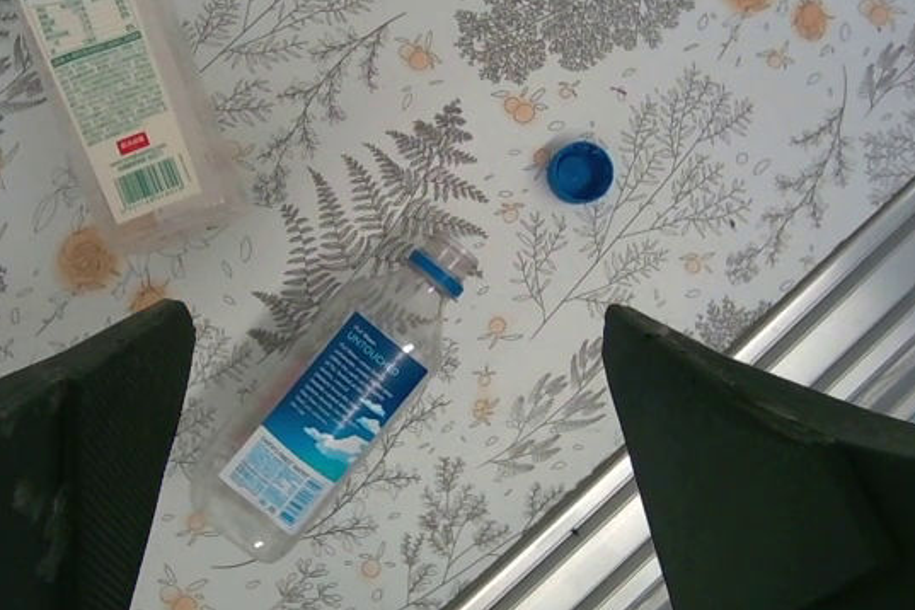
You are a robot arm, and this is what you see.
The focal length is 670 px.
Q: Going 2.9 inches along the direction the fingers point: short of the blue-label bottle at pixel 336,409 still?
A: no
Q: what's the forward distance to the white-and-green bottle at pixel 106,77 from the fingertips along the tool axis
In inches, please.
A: 5.5 inches
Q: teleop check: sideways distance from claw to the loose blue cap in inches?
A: 3.7 inches right
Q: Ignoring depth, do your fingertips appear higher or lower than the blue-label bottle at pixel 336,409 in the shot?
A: higher
